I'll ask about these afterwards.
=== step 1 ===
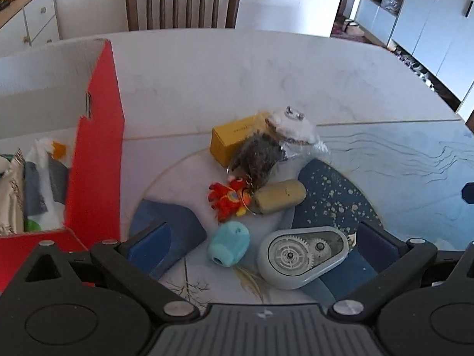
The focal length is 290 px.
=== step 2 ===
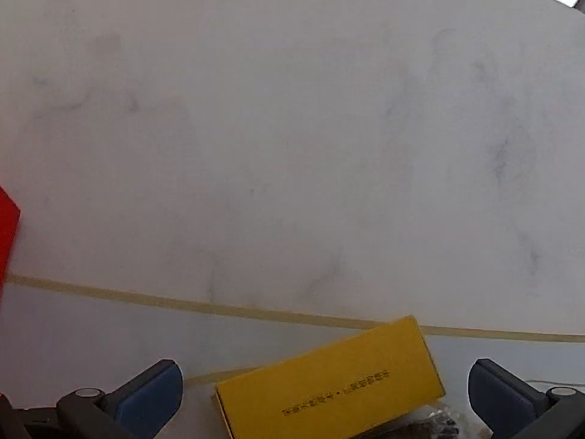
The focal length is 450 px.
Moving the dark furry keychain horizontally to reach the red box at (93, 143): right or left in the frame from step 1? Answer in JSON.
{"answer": "left"}
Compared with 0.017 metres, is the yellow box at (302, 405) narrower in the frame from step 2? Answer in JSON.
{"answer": false}
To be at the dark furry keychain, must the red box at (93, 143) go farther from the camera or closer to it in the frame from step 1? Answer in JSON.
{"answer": "farther"}
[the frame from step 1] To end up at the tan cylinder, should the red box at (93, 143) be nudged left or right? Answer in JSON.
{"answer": "right"}
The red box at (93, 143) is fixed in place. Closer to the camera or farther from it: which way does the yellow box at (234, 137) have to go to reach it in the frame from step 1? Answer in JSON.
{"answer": "closer"}
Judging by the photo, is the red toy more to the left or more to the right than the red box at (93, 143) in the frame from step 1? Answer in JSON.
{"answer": "right"}
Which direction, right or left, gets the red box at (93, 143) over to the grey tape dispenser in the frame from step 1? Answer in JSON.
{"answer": "right"}
